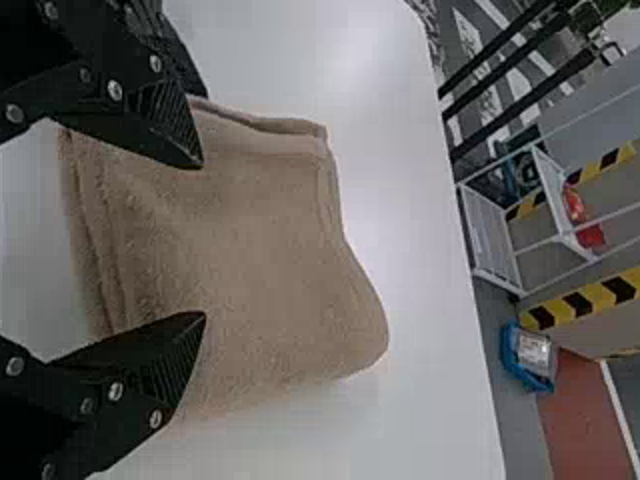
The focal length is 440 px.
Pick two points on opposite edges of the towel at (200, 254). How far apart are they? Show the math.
Physical size ≈ 17.3 cm
Edges: (84, 290), (339, 212)
Size in pixels = √((339 − 84)² + (290 − 212)²) = 267 px
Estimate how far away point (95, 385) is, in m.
0.12
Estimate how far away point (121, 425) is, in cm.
13.7
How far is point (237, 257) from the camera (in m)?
0.26
